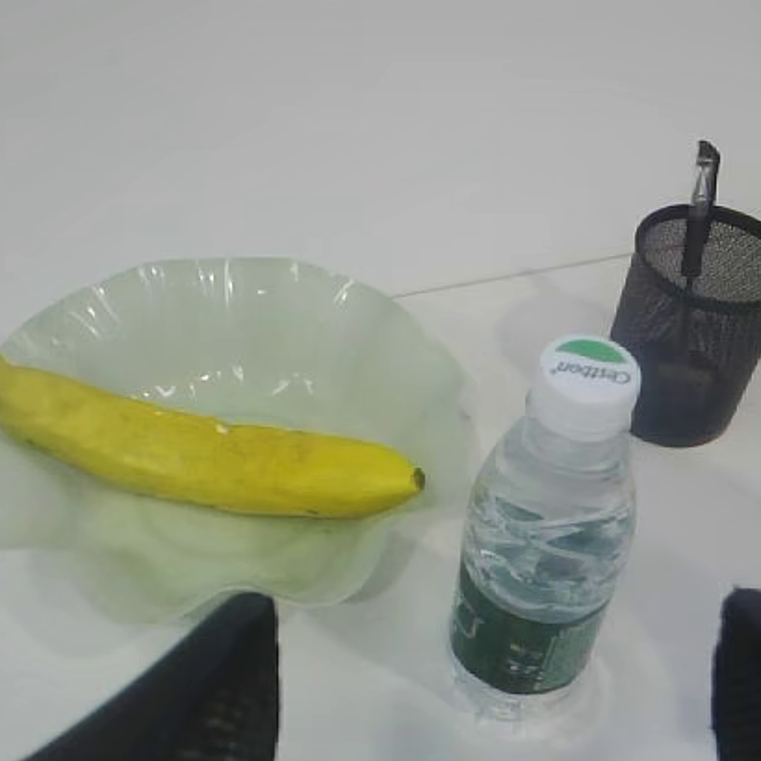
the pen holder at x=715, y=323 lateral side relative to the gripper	Right
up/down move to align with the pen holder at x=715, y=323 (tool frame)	Down 4.4 centimetres
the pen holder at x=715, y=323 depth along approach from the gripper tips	32.7 centimetres
